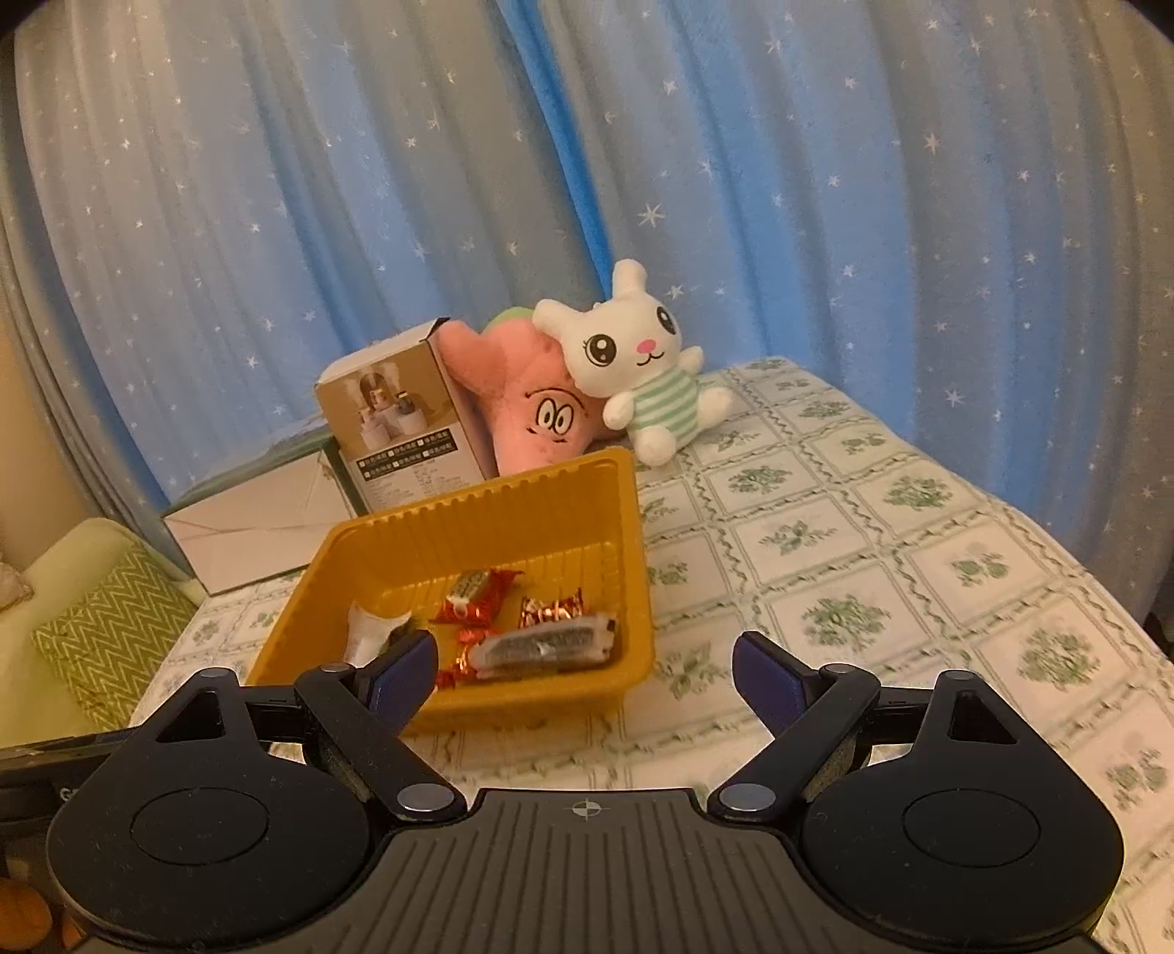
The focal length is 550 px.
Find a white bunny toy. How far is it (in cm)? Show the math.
Pixel: (621, 349)
Endpoints: (595, 305), (690, 440)
Span in pixels = √((690 − 595)² + (440 − 305)²) = 165 px
True span ≈ 15.7 cm
Distance from the camera = focal length × true span ÷ span in pixels = 550 × 15.7 ÷ 165 = 52.3 cm
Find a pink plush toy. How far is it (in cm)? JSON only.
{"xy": [540, 419], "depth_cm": 53.1}
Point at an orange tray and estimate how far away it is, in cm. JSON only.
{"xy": [564, 525], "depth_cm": 43.0}
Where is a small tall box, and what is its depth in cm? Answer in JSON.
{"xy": [413, 439], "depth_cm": 53.3}
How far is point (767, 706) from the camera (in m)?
0.11
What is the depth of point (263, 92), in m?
0.59
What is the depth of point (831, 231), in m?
0.62
